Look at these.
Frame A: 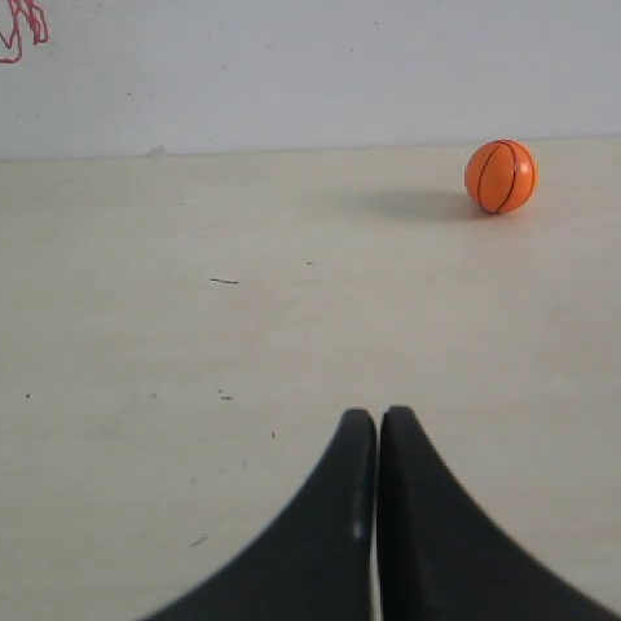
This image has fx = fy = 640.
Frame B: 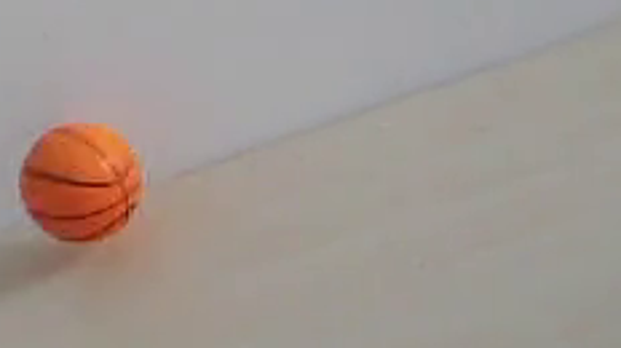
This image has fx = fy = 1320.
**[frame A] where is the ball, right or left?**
Right.

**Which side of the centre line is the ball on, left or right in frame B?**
Left.

